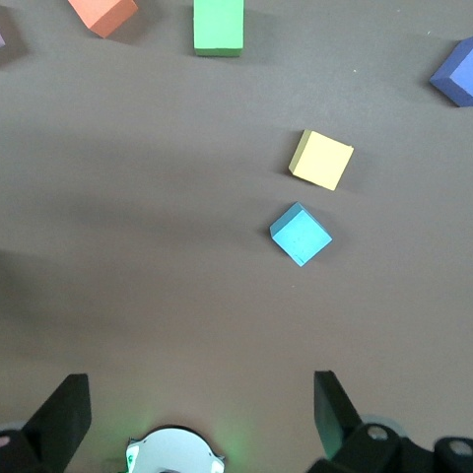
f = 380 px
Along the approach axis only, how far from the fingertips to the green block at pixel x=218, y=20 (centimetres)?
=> 33 cm or so.
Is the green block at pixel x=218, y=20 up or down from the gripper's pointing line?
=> Move up.
